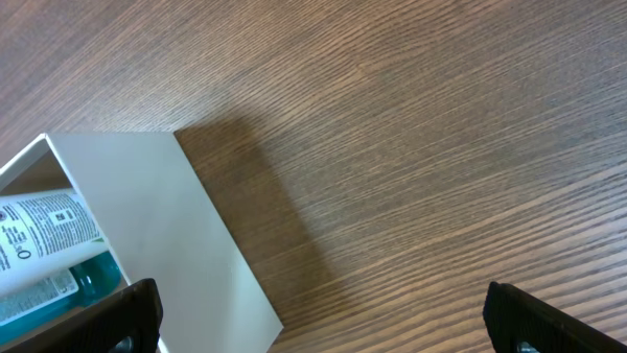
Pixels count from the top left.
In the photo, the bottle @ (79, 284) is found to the left of the gripper.
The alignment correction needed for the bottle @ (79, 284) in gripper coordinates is 20.4 cm to the left and 12.4 cm down.
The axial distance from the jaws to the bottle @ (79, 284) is 13.5 cm.
